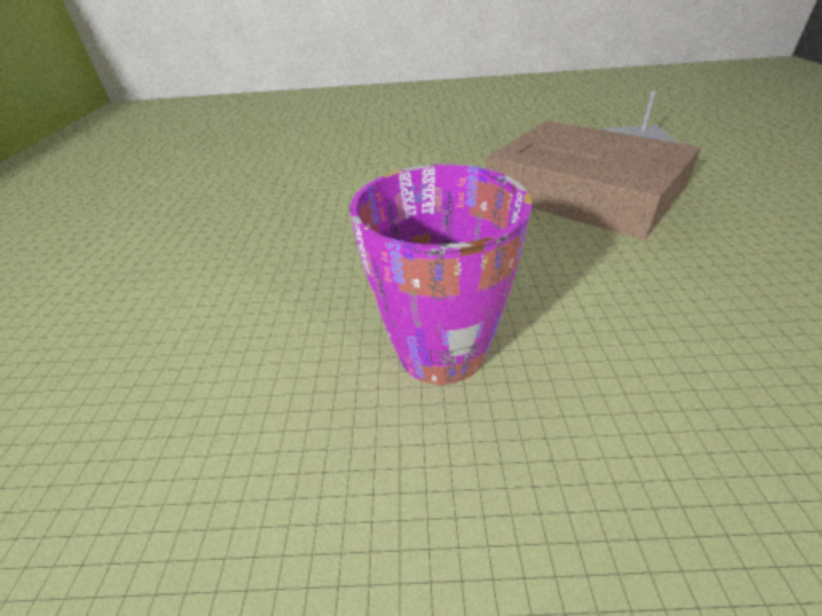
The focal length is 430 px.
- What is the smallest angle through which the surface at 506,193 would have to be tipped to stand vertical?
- roughly 4°
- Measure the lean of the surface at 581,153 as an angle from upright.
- roughly 84°
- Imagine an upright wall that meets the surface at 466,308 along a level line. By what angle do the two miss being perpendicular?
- roughly 82°
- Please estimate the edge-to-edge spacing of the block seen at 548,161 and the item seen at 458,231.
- roughly 17.3 cm
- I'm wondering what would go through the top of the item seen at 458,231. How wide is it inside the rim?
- roughly 8.4 cm
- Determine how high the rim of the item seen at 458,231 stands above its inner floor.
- roughly 10.5 cm
